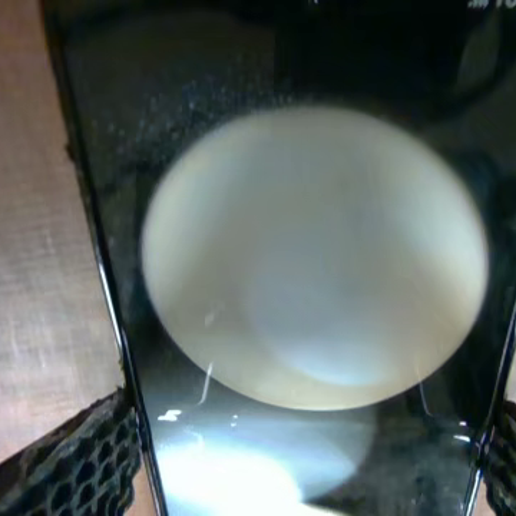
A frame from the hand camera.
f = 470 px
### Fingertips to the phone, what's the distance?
7.1 cm

